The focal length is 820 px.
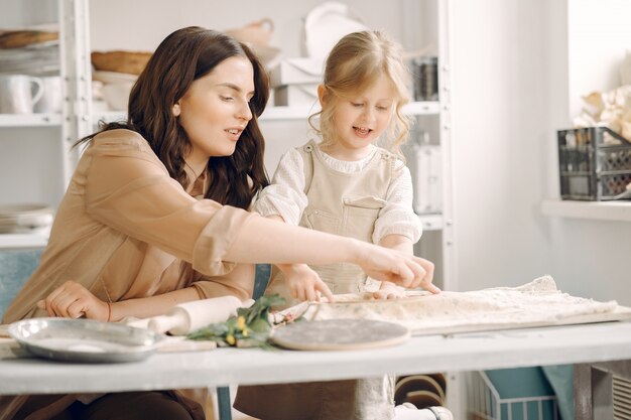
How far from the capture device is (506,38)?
10.2 ft

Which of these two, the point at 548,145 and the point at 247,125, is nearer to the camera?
the point at 247,125

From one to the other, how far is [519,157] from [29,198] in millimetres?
1874

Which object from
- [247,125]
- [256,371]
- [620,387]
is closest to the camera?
[256,371]

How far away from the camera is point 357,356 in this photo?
1020 millimetres

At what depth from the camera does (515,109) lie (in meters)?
3.13

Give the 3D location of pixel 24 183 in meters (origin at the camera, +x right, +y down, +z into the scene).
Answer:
(-1.10, -0.10, 3.08)

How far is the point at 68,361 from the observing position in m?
1.04

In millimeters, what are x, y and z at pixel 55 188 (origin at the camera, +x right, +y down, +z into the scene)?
(-987, -81, 3104)

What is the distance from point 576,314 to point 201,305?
556mm

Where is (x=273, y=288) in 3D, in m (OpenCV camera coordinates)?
(-0.10, 0.18, 1.90)

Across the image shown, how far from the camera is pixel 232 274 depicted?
5.73 feet

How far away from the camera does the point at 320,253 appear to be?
4.26 ft

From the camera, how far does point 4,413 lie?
1342 mm

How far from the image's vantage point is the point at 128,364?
39.9 inches

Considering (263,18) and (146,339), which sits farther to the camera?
(263,18)

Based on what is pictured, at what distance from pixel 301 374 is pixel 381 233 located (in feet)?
2.87

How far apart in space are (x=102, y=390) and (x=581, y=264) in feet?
7.33

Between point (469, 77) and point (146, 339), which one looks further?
point (469, 77)

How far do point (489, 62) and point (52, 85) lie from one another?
1.60 metres

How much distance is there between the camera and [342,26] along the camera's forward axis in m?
2.92

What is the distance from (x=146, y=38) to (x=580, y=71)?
161 cm

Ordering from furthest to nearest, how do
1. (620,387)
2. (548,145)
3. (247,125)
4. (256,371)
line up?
(548,145) → (620,387) → (247,125) → (256,371)
